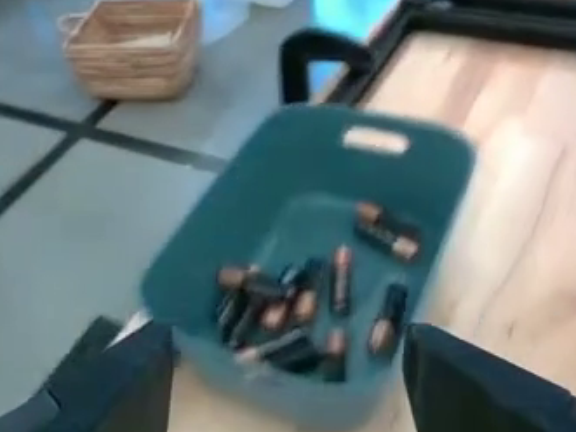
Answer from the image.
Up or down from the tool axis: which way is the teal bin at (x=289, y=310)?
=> down
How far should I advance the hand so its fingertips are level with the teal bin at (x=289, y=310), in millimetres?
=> 239
